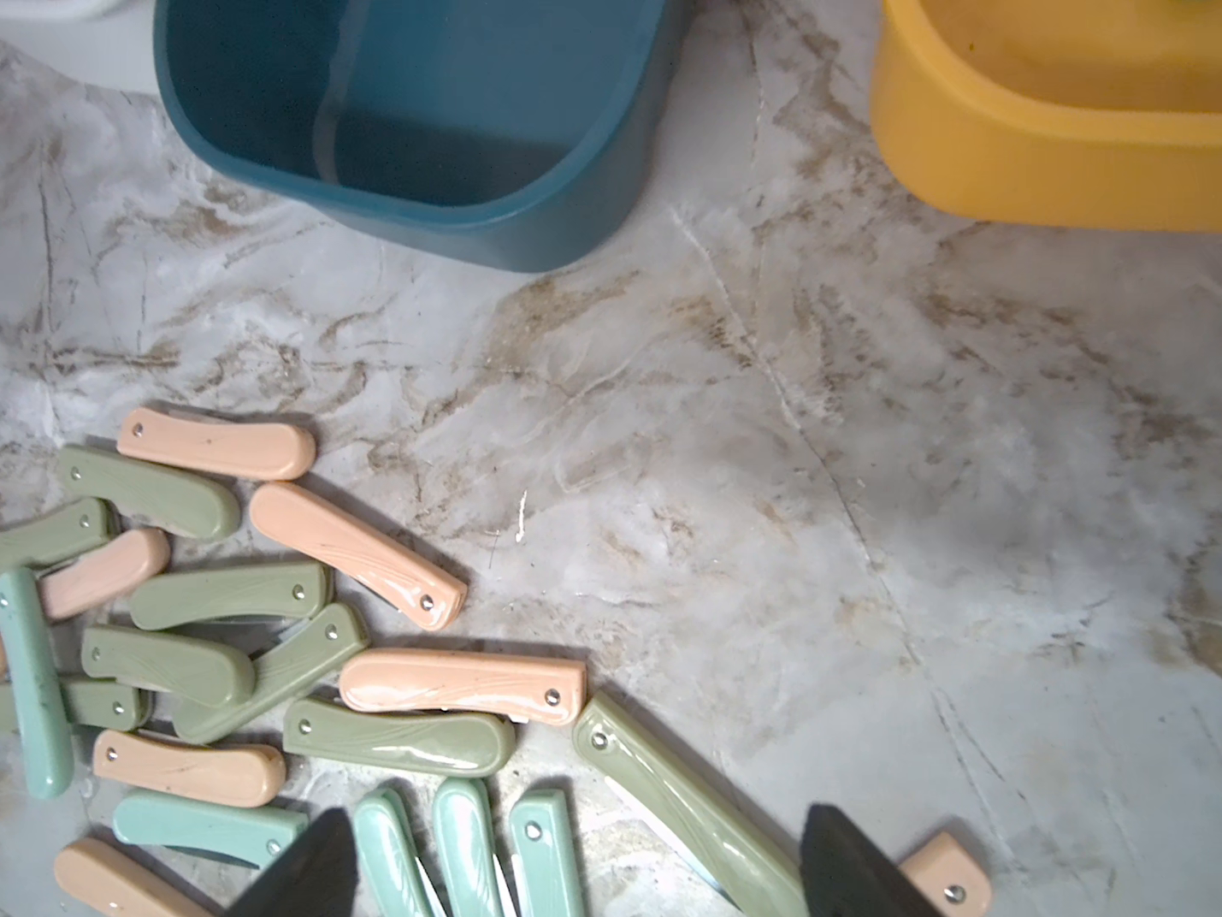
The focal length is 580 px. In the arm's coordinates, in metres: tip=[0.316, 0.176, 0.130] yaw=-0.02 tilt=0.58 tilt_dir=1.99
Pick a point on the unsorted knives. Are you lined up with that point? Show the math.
Unsorted knives: pixel (461, 680)
Going straight down, the gripper lands at: (671, 682)
Error right in the picture ≈ -0.075 m
Error up in the picture ≈ -0.001 m
Picture right, in the arm's axes = (cos(yaw), sin(yaw)) = (cos(-0.02), sin(-0.02)) = (1.000, -0.020)
Picture up, in the arm's axes = (-sin(yaw), cos(yaw)) = (0.020, 1.000)
Move = error right * picture right + error up * picture up = -0.075 * (1.000, -0.020) + (-0.001) * (0.020, 1.000) = (-0.075, 0.001) m
New position = tip + move = (0.316, 0.176) + (-0.075, 0.001) = (0.241, 0.177) m
Length of the move = sqrt((-0.075)^2 + 0.001^2) = 0.075 m
Lined up (within 0.02 m)? 0.075 >= 0.02, so no
